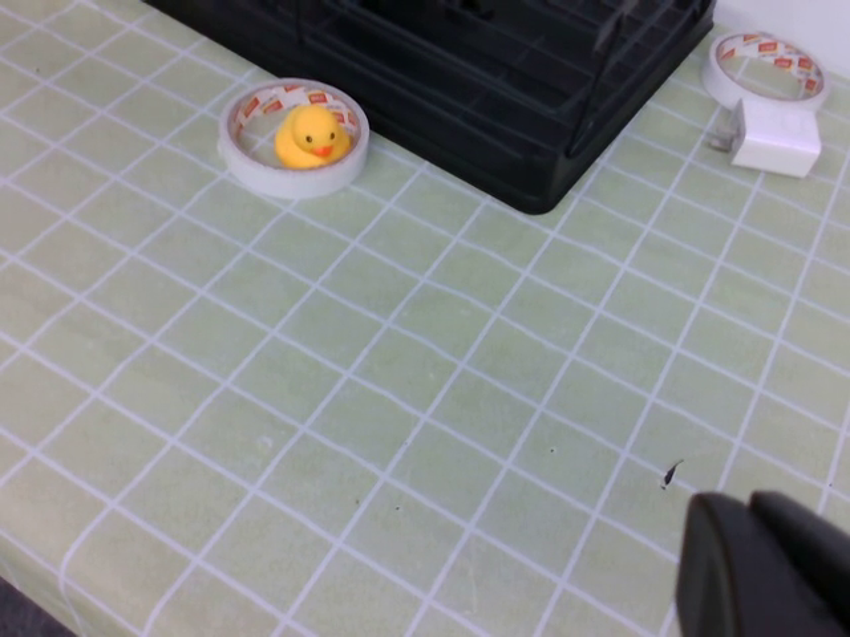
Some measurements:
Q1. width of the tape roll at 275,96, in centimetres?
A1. About 9.2 cm.

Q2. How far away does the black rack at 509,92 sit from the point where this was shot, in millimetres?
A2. About 533 mm.

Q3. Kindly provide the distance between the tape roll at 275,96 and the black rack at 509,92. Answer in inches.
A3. About 6.1 in.

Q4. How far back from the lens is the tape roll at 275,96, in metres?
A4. About 0.538 m.

